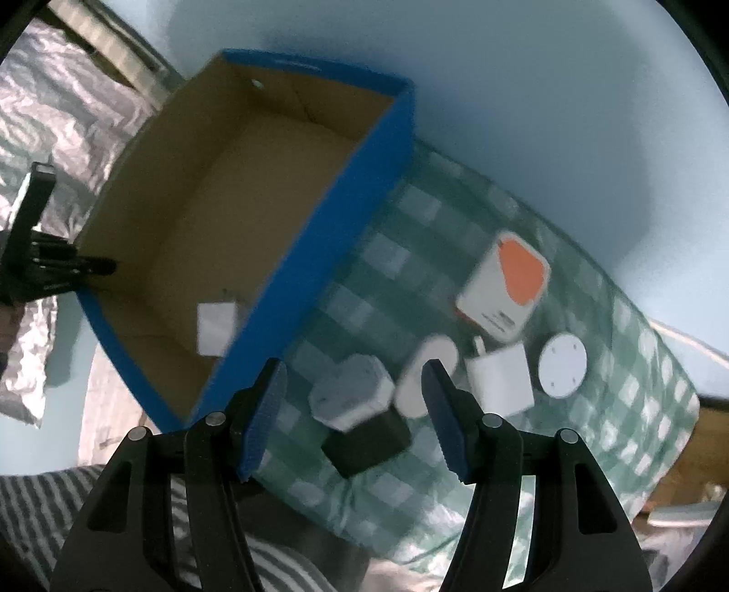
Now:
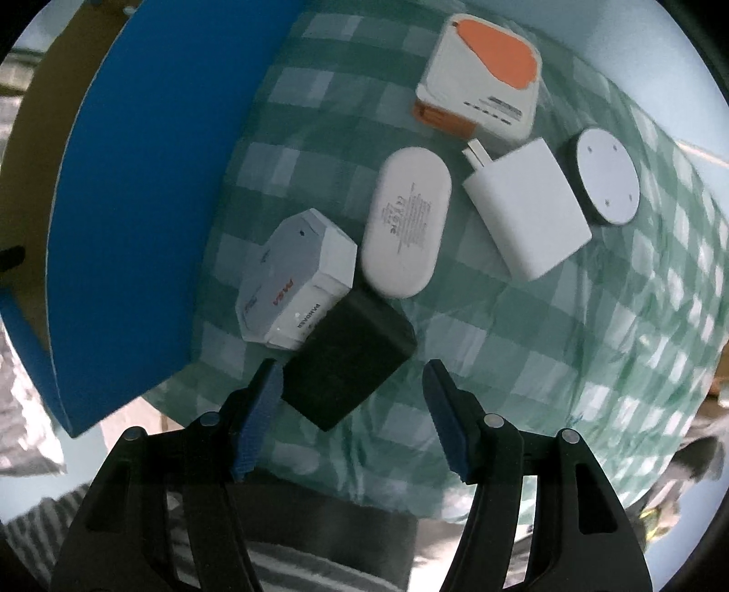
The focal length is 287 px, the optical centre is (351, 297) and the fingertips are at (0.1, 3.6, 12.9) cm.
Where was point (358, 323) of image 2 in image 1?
[383, 426]
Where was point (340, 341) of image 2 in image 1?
[370, 432]
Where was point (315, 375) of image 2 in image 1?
[348, 446]
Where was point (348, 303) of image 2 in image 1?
[382, 415]
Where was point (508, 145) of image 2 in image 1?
[498, 344]
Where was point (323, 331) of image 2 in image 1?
[364, 426]
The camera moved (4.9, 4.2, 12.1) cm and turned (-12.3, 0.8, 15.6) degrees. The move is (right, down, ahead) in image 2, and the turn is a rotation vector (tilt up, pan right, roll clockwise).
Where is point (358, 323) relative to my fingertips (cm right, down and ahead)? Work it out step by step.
In image 1: (383, 426)
Lens distortion: too large to triangulate
Depth by eye ≈ 13.9 cm
Right of the camera = (x - centre x) * depth / focal length = (358 - 351) * 13.9 / 287 = 0.3 cm
Down from the camera = (y - centre y) * depth / focal length = (323 - 297) * 13.9 / 287 = 1.3 cm
From the fingertips = (right, down, depth) - fingertips = (0.3, 1.3, 13.9) - (0.1, 3.6, 12.9) = (0.2, -2.3, 1.0) cm
Would closing now pinch that exact spot? no
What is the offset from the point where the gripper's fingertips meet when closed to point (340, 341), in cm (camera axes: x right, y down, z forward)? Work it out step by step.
In image 1: (370, 432)
Lens distortion: too large to triangulate
Depth by eye ≈ 14.2 cm
Right of the camera = (x - centre x) * depth / focal length = (340 - 351) * 14.2 / 287 = -0.5 cm
Down from the camera = (y - centre y) * depth / focal length = (341 - 297) * 14.2 / 287 = 2.2 cm
From the fingertips = (right, down, depth) - fingertips = (-0.5, 2.2, 14.2) - (0.1, 3.6, 12.9) = (-0.6, -1.4, 1.3) cm
Would closing now pinch that exact spot? no
